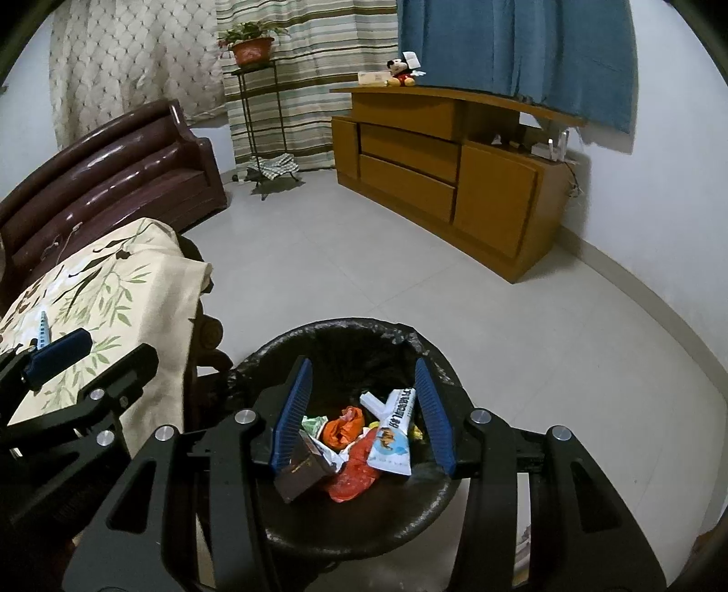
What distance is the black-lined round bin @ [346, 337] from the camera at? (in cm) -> 30.9 cm.
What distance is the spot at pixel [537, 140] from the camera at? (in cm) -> 89.0 cm.
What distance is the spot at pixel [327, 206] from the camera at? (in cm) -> 162.3 cm.
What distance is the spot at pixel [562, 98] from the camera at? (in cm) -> 79.1 cm.
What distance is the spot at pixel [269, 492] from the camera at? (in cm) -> 21.4 cm.
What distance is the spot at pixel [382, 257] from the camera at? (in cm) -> 121.7 cm.
